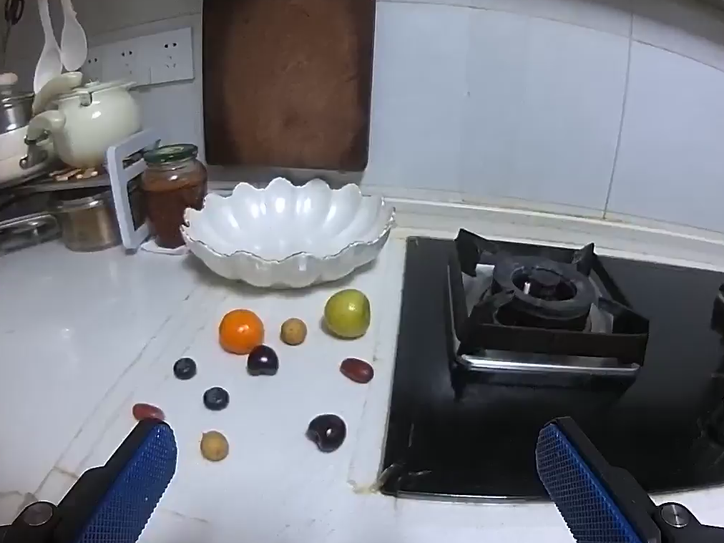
Weighing the empty white shell-shaped bowl at (290, 233) against the black gas stove at (551, 312) for camera distance, the nearer is the black gas stove.
The estimated width of the green apple at (347, 313) is 5 cm.
The straight-line distance between the green apple at (347, 313) and the black gas stove at (551, 312) is 21 cm.
